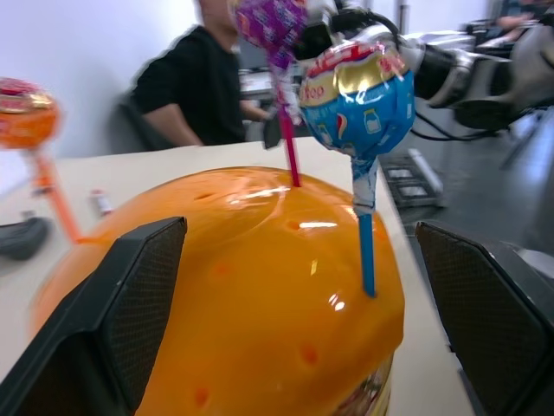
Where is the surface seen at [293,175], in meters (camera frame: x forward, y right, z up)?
(0.178, 0.009, 0.017)

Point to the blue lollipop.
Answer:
(357,100)

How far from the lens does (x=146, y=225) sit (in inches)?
3.75

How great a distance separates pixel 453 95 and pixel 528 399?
38.5 centimetres

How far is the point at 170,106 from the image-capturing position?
0.906 metres

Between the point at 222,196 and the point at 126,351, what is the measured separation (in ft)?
0.336

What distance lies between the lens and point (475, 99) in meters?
0.370

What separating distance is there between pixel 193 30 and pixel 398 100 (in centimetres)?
98.1

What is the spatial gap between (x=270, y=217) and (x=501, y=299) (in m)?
0.096

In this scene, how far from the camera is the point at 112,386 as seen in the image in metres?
0.061

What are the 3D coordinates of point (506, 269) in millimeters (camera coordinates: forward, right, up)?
(66, 45, -12)

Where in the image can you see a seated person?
[196,87]

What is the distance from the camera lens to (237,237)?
0.139 metres

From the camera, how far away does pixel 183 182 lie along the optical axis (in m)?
0.180

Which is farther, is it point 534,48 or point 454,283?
point 534,48

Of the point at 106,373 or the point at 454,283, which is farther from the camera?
the point at 454,283

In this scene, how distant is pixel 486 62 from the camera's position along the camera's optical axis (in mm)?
362

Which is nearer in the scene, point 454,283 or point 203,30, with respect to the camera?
point 454,283

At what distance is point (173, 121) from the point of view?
913 millimetres
